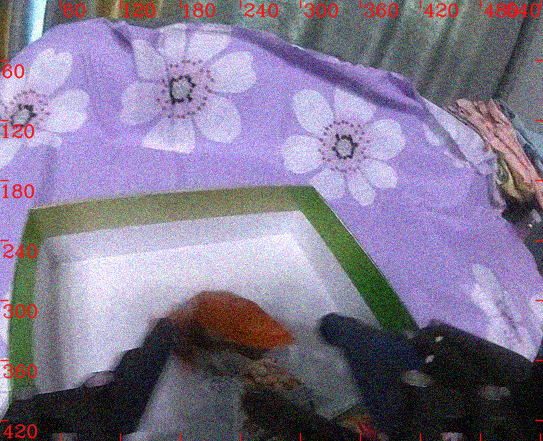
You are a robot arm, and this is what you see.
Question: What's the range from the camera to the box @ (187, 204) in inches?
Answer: Looks like 9.4 inches.

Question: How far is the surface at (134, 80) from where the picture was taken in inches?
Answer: About 14.5 inches from the camera.

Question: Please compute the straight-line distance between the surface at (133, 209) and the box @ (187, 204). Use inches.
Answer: Around 1.9 inches, point to point.

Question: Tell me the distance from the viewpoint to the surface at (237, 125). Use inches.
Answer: It's roughly 17.7 inches from the lens.

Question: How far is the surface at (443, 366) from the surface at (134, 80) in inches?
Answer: Around 19.3 inches.

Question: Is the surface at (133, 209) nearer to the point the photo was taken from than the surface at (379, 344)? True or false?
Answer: false

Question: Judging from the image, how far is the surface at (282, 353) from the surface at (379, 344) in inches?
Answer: Roughly 4.9 inches.

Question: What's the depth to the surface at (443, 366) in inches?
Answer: Roughly 4.0 inches.

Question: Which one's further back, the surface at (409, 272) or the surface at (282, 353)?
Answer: The surface at (409, 272) is further away.

